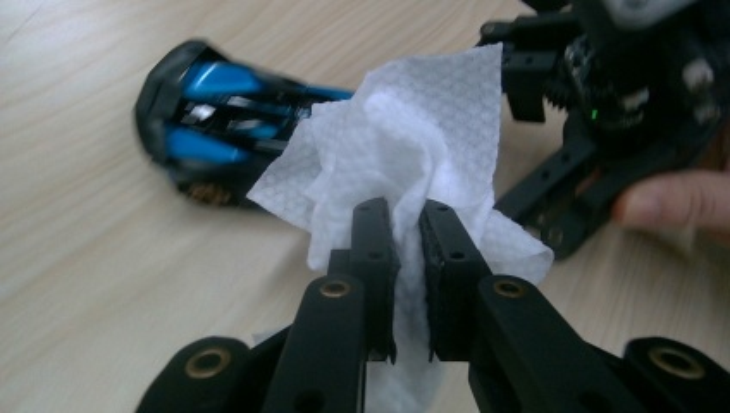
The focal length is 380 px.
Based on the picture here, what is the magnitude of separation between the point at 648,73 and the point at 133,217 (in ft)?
0.656

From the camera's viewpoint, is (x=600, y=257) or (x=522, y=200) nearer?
(x=522, y=200)

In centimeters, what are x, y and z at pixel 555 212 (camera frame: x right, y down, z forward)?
(7.8, 0.2, 15.4)

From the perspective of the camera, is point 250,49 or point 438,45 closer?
point 250,49

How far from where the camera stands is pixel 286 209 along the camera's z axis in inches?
4.20

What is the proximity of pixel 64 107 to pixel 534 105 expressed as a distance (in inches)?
8.89

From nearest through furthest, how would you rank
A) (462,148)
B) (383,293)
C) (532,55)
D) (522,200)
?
(383,293) < (462,148) < (522,200) < (532,55)

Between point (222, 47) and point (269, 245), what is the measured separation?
0.403 ft

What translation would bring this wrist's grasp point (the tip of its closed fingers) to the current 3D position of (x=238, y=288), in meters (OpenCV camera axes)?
(-0.062, 0.026, 0.041)

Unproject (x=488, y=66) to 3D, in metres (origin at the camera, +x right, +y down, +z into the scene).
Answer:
(0.036, -0.042, 0.110)

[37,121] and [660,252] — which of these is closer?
[37,121]

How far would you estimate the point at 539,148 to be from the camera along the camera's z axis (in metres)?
0.241

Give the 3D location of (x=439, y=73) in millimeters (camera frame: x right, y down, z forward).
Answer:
(22, -40, 111)

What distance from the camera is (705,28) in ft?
0.338

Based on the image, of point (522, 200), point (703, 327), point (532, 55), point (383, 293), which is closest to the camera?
point (383, 293)

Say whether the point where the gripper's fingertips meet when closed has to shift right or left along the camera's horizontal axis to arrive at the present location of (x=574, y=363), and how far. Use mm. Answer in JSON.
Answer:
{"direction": "right", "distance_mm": 18}

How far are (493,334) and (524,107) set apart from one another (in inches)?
6.50

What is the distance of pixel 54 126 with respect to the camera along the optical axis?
6.50 inches

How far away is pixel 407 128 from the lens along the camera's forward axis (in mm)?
103

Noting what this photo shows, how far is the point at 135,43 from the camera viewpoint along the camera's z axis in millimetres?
196

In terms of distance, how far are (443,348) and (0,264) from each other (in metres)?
0.162

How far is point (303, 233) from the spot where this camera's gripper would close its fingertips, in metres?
0.070

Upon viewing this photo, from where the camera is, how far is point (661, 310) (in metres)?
0.207

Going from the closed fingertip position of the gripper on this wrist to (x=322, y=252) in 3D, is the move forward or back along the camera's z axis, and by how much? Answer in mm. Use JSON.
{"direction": "back", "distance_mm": 19}

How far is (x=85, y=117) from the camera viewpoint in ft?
0.560

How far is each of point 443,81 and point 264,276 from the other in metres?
0.106

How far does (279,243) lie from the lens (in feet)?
0.550
